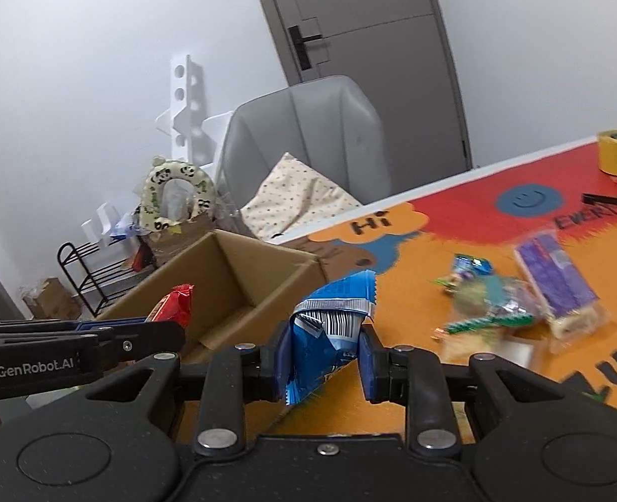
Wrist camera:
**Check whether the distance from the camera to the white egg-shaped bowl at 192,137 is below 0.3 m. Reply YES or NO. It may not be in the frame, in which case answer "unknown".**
unknown

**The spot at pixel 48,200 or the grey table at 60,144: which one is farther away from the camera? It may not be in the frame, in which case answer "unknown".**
unknown

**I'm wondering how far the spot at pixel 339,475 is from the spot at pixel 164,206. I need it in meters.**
About 1.83 m

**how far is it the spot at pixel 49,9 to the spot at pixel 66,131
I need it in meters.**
About 0.76 m

